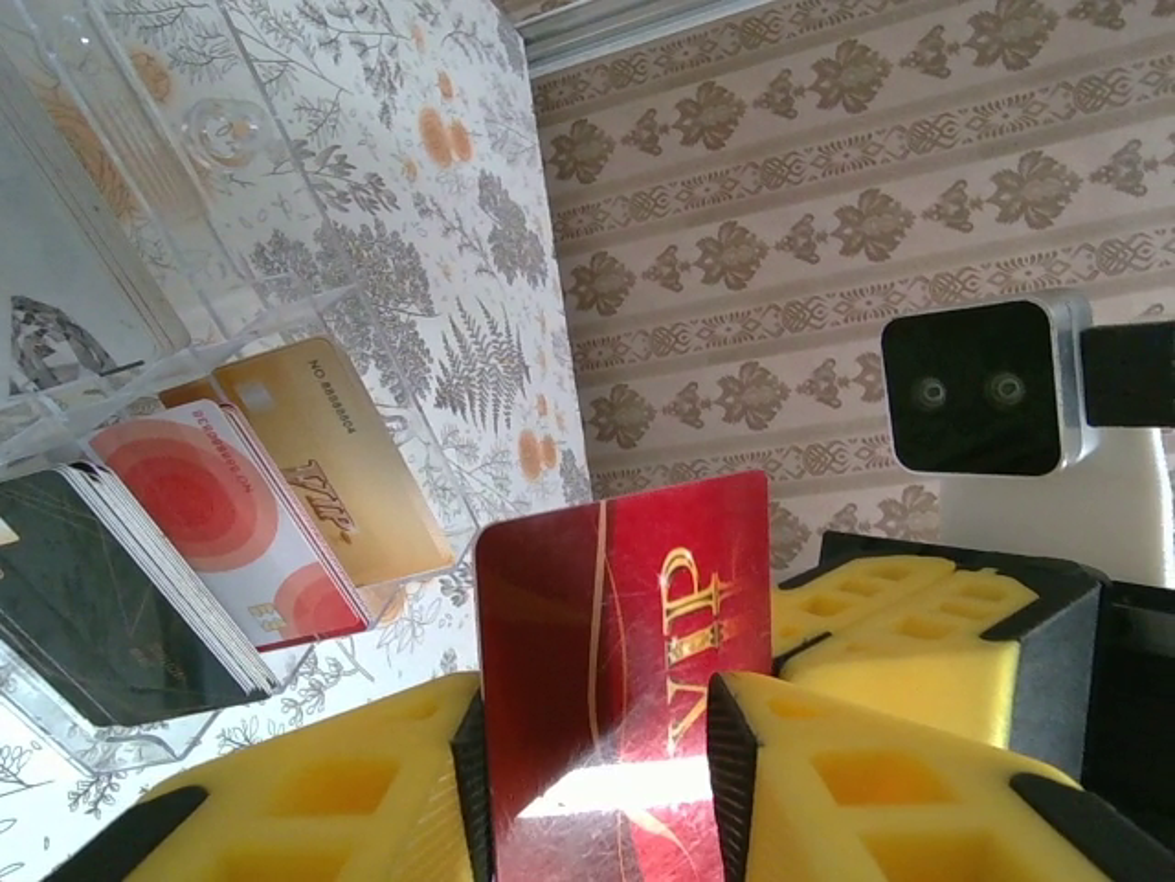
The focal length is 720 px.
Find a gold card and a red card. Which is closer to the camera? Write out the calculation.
Gold card: pixel (307, 405), depth ≈ 20.7 cm
Red card: pixel (617, 601), depth ≈ 9.3 cm
Depths: 9.3 < 20.7
Answer: red card
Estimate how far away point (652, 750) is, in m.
0.098
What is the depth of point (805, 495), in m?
0.694
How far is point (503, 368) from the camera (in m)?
0.544
